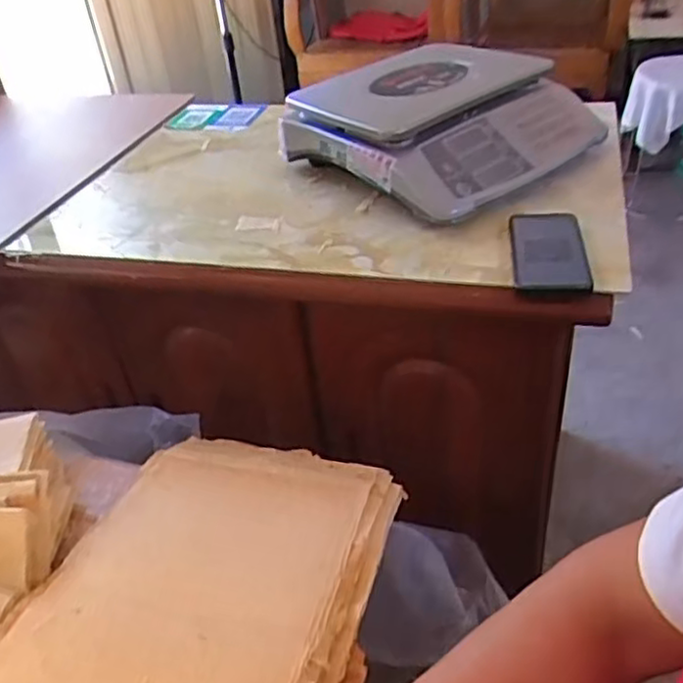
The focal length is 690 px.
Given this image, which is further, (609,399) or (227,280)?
(609,399)

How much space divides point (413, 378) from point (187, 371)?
1.121 feet

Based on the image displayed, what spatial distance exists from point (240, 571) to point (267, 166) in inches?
25.63

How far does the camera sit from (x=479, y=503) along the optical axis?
99.1cm

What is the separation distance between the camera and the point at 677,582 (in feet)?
1.19

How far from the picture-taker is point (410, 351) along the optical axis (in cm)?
85.8

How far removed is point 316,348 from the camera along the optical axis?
2.960ft

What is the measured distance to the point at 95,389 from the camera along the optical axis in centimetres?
111.6

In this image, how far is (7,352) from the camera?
3.685ft

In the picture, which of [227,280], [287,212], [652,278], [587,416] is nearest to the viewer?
[227,280]

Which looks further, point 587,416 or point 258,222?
point 587,416

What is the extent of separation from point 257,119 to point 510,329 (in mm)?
687

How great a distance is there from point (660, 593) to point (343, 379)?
59.1 cm

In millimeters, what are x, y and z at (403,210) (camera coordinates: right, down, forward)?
(78, -165, 865)

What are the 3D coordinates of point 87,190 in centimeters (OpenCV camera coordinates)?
(-38.8, -23.1, 105.1)

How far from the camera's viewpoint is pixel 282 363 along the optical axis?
94.4 centimetres

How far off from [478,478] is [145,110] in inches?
40.12

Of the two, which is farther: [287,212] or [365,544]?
[287,212]

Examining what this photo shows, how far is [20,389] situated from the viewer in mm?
1165

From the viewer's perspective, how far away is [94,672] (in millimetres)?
572

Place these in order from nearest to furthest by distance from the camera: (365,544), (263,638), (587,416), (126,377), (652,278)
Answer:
1. (263,638)
2. (365,544)
3. (126,377)
4. (587,416)
5. (652,278)

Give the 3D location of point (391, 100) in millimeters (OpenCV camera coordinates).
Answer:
(70, -333, 948)

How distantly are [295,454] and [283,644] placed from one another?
26.6cm
